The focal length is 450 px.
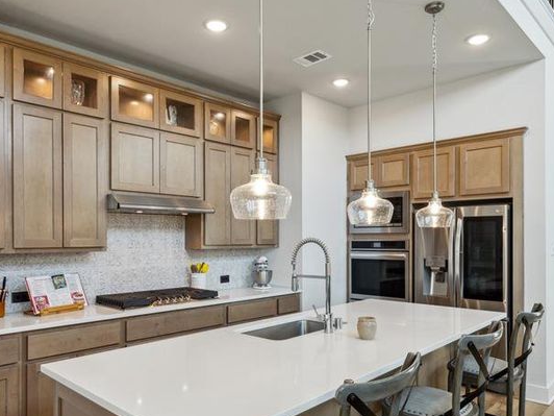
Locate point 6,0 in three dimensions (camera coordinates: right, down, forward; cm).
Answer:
(-172, -131, 296)

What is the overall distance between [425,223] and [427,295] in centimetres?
164

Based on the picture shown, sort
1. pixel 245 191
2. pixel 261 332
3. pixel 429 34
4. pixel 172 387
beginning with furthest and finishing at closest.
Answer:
pixel 429 34
pixel 261 332
pixel 245 191
pixel 172 387

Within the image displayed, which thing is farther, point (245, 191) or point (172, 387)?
point (245, 191)

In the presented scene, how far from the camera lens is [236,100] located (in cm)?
491

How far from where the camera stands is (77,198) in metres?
3.25

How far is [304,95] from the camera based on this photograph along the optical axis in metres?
4.74

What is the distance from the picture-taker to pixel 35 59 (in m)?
3.09

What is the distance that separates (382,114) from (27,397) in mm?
4116

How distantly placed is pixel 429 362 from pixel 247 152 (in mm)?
2704

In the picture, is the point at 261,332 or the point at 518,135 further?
the point at 518,135

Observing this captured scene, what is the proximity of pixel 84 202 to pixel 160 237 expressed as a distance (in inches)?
36.1

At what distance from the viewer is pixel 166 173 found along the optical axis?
3820 millimetres

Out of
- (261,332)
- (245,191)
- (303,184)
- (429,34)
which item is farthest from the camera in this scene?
(303,184)

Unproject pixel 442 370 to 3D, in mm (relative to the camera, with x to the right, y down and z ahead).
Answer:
(1061, 1047, 2794)

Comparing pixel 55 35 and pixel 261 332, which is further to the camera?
pixel 55 35

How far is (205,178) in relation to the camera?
4.13 m

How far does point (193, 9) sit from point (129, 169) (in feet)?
4.18

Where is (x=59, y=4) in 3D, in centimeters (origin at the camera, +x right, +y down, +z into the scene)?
(-141, -130, 302)

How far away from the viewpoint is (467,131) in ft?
14.0

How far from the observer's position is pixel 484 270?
4038 mm

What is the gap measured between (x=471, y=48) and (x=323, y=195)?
196cm

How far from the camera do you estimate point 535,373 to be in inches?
147
